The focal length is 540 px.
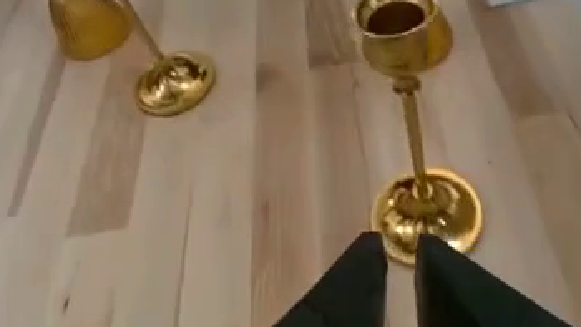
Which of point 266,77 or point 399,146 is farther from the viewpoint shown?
point 266,77

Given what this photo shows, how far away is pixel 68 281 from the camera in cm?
36.1

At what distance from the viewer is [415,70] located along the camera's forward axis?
0.666 feet

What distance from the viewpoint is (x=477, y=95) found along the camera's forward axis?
36.1 centimetres

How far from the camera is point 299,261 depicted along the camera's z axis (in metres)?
0.324

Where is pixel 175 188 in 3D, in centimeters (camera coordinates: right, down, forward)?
(-7.8, 1.7, 38.4)

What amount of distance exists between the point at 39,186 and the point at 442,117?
0.299 metres

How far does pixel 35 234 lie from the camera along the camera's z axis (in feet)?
1.290

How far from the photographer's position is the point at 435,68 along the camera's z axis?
0.384 metres

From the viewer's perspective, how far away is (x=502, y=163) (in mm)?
324

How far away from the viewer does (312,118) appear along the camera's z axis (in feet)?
1.271

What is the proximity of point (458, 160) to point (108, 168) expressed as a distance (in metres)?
0.252

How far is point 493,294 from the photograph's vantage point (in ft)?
0.241

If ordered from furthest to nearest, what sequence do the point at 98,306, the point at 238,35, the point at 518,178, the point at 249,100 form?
1. the point at 238,35
2. the point at 249,100
3. the point at 98,306
4. the point at 518,178

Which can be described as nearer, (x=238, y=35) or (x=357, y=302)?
(x=357, y=302)

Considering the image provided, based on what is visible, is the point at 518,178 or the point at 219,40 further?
the point at 219,40

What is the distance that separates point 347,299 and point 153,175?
1.114ft

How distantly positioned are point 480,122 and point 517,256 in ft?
0.324

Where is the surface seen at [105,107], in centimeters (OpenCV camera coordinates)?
(-14.8, -4.6, 45.5)

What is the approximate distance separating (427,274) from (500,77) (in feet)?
1.032

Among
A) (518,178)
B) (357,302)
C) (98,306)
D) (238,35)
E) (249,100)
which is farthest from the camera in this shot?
(238,35)

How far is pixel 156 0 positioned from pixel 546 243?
413mm

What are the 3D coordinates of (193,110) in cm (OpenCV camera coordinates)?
(-7.3, -4.1, 42.6)
